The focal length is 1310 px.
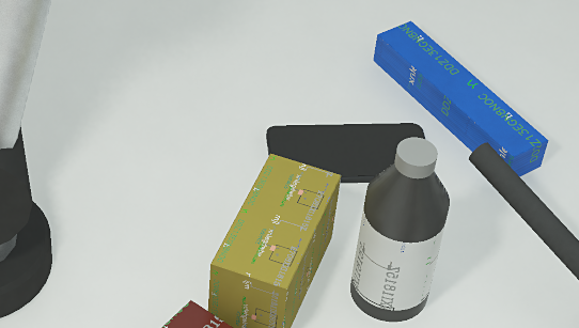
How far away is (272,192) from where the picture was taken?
1.032 meters

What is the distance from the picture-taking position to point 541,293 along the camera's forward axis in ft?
3.550

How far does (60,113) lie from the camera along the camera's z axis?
1188 millimetres

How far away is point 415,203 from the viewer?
96.5cm

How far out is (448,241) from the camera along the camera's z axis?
111.4 cm

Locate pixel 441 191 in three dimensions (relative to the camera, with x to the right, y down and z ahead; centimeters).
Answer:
(11.4, 2.1, 98.0)

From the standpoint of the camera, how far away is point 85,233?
3.572ft

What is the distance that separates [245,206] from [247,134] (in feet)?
0.589

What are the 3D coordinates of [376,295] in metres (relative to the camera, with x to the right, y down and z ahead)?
(0.068, 0.103, 1.030)

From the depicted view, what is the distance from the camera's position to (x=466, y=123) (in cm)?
118.5

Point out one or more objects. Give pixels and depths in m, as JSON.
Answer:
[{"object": "box", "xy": [457, 97], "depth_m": 1.194}, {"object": "phone", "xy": [342, 146], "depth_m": 1.174}, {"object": "bottle", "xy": [400, 235], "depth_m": 0.977}]

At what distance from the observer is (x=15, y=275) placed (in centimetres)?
100.7
